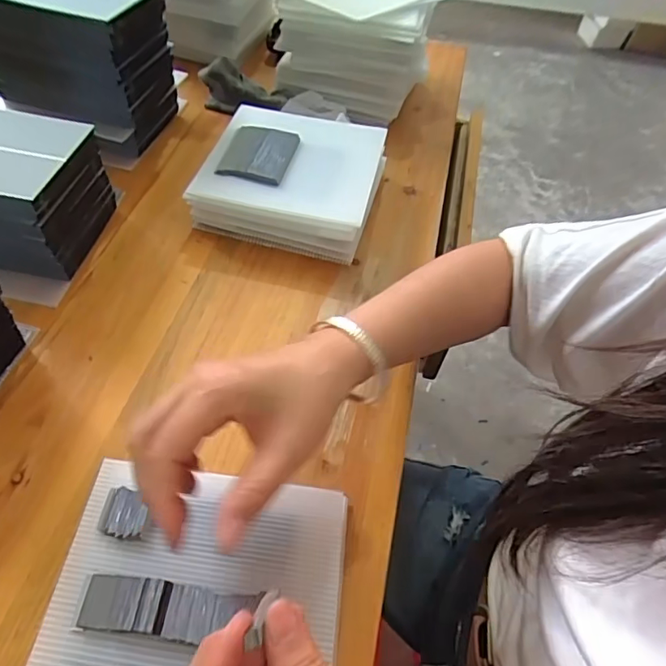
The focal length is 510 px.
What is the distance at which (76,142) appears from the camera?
0.407 m

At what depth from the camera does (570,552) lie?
280mm

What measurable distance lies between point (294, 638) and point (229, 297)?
301 mm

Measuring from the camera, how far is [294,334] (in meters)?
0.431

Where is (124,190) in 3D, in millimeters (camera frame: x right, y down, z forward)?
(-218, -149, 514)

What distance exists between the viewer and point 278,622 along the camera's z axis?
20.0 cm

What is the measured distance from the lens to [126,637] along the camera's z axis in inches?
10.57

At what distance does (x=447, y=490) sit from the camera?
614 mm

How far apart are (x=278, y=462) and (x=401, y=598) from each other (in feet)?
1.345

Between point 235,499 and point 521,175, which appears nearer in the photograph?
point 235,499

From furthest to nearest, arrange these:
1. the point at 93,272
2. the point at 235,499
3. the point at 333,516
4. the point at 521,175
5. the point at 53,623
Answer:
the point at 521,175, the point at 93,272, the point at 333,516, the point at 53,623, the point at 235,499

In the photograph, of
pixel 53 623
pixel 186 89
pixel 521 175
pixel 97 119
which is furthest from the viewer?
pixel 521 175

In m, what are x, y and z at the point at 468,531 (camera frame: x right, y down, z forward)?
(0.143, 0.214, 0.572)

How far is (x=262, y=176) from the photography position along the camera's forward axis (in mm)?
470

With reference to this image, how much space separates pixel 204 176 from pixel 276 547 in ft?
1.085

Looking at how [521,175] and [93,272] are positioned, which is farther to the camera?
[521,175]

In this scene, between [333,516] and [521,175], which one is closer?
[333,516]

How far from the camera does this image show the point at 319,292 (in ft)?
1.524

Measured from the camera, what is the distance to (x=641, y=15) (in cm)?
201.0

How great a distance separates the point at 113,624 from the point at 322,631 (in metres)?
0.118

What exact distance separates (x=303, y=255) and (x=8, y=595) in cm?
34.3

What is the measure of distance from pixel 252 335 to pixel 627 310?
0.864 feet

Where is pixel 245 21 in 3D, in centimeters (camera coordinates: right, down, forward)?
(-11.6, -40.7, 65.8)
